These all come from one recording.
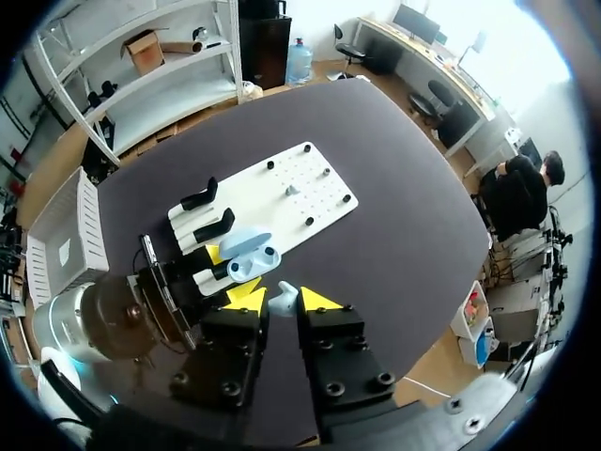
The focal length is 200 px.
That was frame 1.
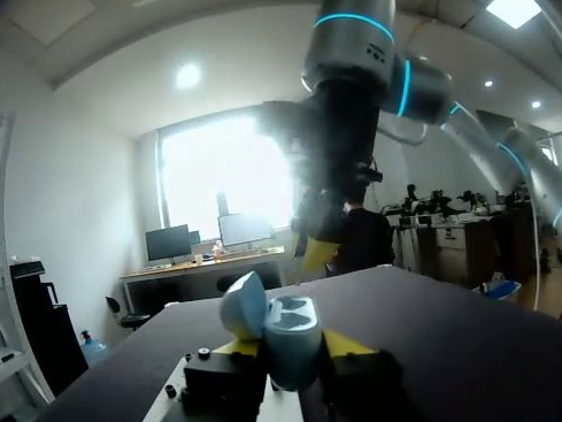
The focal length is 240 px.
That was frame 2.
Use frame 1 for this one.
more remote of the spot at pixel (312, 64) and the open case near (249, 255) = The spot at pixel (312, 64).
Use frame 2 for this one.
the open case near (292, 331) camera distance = 3.4 inches.
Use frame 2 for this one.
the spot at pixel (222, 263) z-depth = 76.6 inches.
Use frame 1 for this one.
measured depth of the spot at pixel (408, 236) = 13.1 inches.
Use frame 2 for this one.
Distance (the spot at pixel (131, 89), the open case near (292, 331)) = 102.0 inches.
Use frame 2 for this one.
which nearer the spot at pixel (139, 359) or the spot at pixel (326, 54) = The spot at pixel (326, 54).
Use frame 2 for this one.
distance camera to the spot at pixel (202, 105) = 98.8 inches.
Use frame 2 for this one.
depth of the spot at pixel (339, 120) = 7.5 inches.
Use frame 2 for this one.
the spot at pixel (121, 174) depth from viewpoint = 92.1 inches.
